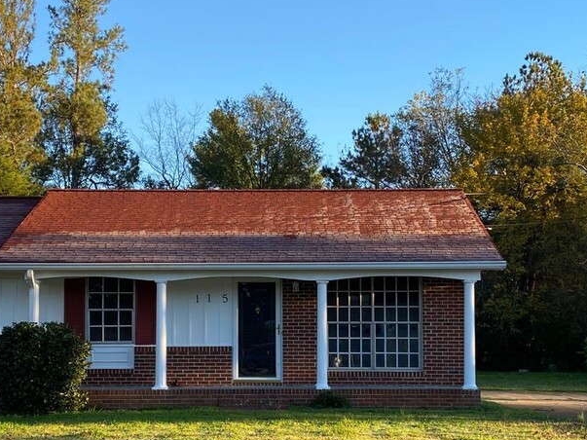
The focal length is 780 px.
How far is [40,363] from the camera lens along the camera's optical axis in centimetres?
1266

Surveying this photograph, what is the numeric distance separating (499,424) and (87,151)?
29.7 meters

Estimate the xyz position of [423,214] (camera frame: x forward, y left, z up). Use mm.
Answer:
(16839, -2773, 98)

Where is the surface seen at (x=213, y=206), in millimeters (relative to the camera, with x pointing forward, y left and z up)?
(17373, 1775, 281)

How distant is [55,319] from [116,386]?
1.83m

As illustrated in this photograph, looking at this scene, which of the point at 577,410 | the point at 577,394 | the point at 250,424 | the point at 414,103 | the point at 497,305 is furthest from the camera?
the point at 414,103

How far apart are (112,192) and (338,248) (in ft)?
20.2

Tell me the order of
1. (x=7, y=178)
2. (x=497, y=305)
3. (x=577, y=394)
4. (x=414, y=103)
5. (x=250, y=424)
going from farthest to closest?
(x=414, y=103)
(x=497, y=305)
(x=7, y=178)
(x=577, y=394)
(x=250, y=424)

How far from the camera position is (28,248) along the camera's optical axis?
14.6m

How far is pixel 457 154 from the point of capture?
128 feet

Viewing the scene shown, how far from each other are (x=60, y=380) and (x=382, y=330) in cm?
624

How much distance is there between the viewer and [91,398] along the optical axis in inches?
555

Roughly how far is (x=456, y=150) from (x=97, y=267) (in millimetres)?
27848

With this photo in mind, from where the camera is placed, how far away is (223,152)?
3717 centimetres

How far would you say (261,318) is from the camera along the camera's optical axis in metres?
15.3

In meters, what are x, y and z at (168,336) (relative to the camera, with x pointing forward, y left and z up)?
(15.01, 2.43, -2.26)

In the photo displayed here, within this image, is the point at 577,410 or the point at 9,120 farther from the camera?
the point at 9,120

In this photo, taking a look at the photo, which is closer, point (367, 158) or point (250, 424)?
point (250, 424)

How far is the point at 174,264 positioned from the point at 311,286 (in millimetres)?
2810

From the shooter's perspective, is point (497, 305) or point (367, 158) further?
point (367, 158)

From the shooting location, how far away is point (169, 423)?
11.3 meters

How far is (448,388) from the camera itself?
14.3m

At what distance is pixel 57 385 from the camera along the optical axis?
41.9 ft
